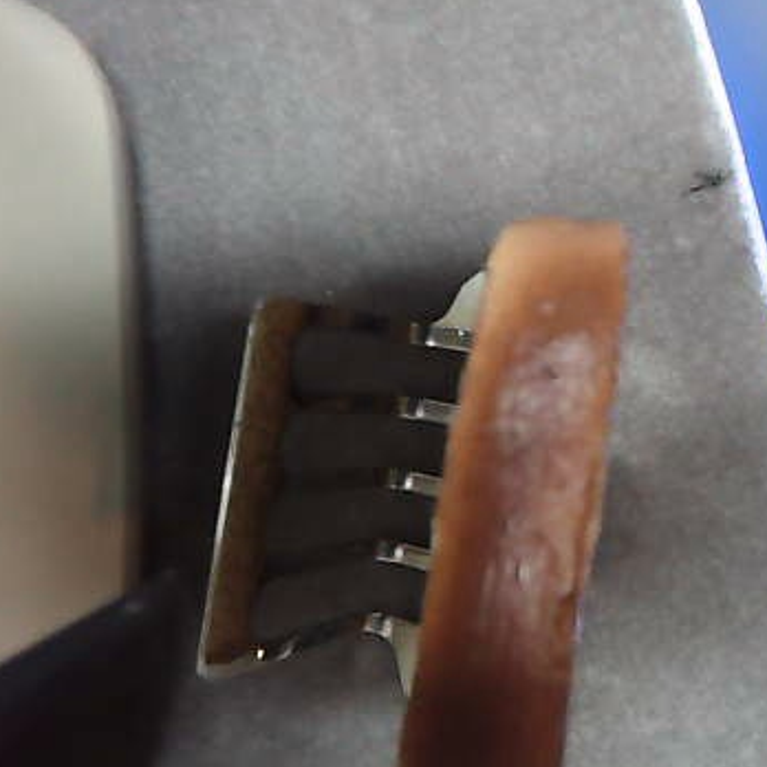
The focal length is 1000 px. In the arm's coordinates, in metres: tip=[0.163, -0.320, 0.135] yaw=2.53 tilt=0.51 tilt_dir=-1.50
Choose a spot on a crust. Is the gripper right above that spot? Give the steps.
Crust: at (512, 574)
Spot straight below the gripper: (503, 638)
Offset right in the picture ≈ 0.008 m
Offset up in the picture ≈ 0.010 m
Picture right, in the arm's axes = (cos(yaw), sin(yaw)) = (cos(2.53), sin(2.53)) = (-0.819, 0.574)
Picture up, in the arm's axes = (-sin(yaw), cos(yaw)) = (-0.574, -0.819)
Move = offset right * picture right + offset up * picture up = 0.008 * (-0.819, 0.574) + 0.010 * (-0.574, -0.819) = (-0.012, -0.004) m
New position = tip + move = (0.163, -0.320) + (-0.012, -0.004) = (0.151, -0.324) m
Length of the move = sqrt((-0.012)^2 + (-0.004)^2) = 0.013 m
Lined up (within 0.02 m)? 0.013 < 0.02, so yes
